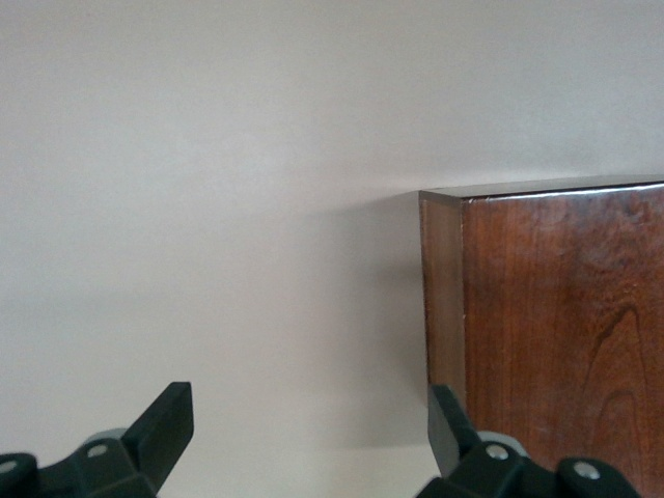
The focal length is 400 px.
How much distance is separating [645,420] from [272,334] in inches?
18.22

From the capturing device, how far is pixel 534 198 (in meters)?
0.364

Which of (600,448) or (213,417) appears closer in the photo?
(600,448)

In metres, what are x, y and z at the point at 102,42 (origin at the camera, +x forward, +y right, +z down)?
(0.543, -0.318, -0.288)

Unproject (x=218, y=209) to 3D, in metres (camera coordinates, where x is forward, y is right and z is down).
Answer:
(0.581, -0.169, -0.064)

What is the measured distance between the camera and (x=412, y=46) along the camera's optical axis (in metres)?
0.537

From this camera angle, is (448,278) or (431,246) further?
(431,246)

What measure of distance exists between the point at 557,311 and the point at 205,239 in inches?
18.08

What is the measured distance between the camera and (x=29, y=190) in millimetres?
581

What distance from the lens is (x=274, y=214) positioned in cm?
58.1

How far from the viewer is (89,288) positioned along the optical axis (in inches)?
23.87

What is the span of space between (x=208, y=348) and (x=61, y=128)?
1.247ft

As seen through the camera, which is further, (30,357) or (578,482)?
(30,357)

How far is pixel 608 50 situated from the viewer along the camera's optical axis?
21.05 inches

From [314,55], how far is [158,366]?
518 millimetres

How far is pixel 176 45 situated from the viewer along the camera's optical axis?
542mm

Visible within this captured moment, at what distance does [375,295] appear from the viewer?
600 millimetres
